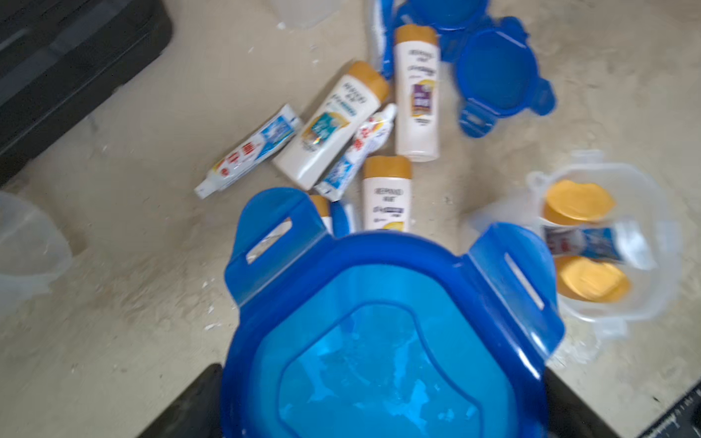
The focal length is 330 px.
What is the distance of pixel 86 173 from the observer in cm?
30.7

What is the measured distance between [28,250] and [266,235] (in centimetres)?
31.9

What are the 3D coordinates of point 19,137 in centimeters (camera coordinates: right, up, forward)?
(-25.1, 6.0, 27.4)

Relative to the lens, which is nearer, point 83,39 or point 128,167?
point 83,39

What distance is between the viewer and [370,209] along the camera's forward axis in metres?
0.28

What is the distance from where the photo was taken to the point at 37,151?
301mm

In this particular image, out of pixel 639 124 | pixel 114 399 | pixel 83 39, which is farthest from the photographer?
pixel 639 124

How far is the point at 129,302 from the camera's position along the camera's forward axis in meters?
0.30

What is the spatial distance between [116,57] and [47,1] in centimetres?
4.8

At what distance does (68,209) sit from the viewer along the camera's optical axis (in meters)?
0.30

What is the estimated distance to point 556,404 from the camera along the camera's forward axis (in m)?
0.08

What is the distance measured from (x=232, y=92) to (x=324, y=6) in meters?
0.12

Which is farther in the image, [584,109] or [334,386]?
[584,109]

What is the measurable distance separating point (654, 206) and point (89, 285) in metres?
0.40

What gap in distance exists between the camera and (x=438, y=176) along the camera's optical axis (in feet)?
1.00

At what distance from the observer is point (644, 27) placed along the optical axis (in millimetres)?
321

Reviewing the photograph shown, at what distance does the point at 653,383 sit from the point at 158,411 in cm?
42.2

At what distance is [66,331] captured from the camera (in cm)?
29.4

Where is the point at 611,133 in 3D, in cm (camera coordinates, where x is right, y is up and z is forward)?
(26.2, 8.1, 30.9)

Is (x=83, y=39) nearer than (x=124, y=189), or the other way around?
(x=83, y=39)

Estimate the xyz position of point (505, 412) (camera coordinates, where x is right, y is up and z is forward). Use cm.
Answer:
(3.7, -4.3, 7.9)

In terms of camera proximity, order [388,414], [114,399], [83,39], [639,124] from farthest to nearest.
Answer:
[639,124]
[114,399]
[83,39]
[388,414]

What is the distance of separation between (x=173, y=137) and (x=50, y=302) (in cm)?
15.7
